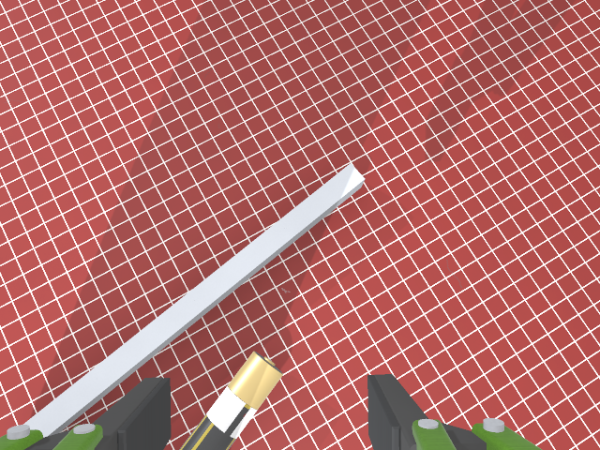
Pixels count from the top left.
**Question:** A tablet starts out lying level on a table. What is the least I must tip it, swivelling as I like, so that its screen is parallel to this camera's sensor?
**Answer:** 14 degrees

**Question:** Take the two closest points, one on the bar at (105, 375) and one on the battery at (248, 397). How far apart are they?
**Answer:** 0.035 metres

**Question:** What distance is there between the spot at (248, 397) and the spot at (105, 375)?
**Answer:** 0.078 metres

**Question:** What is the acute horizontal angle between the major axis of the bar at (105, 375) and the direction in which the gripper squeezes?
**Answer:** 39 degrees

